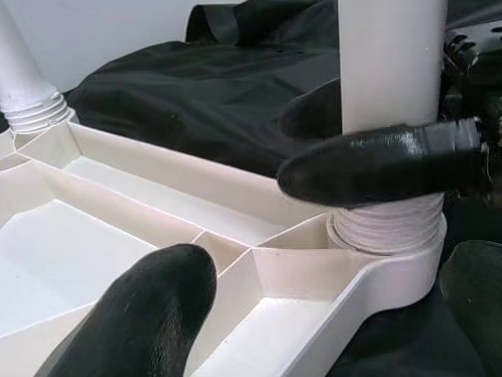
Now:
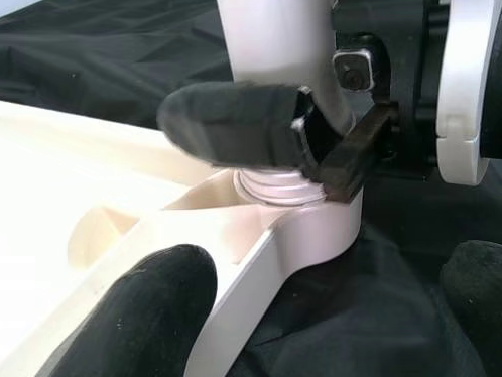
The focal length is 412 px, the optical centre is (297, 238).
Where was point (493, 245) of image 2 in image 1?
on the gripper
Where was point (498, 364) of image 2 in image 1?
on the gripper
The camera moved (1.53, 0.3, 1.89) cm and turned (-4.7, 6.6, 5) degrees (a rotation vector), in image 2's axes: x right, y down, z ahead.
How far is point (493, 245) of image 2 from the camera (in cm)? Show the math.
Match in image 1: it moves with the camera, so can't triangulate
Depth ~ 8.6 cm
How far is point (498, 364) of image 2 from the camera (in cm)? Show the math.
Match in image 1: it moves with the camera, so can't triangulate
Depth ~ 7.7 cm
